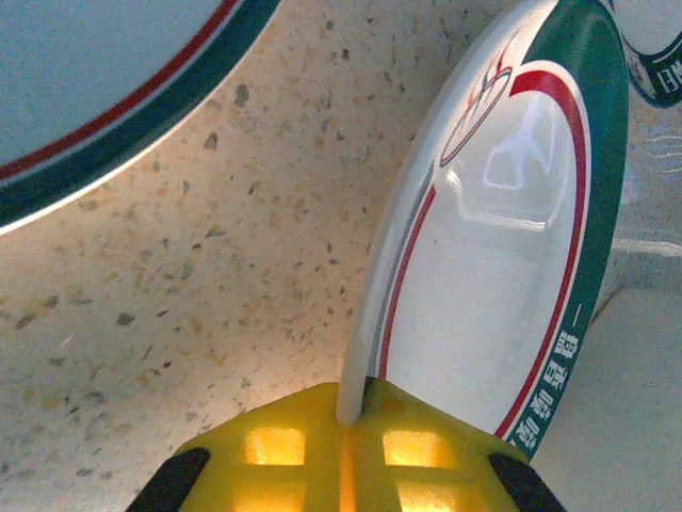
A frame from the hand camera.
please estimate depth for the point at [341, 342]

The point at [341, 342] sits about 0.120 metres away.

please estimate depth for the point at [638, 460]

The point at [638, 460] sits about 0.171 metres away.

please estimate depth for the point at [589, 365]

The point at [589, 365] sits about 0.214 metres away.

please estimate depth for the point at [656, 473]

The point at [656, 473] sits about 0.165 metres away.

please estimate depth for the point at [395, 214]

The point at [395, 214] sits about 0.076 metres away.

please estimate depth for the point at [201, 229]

The point at [201, 229] sits about 0.088 metres away.

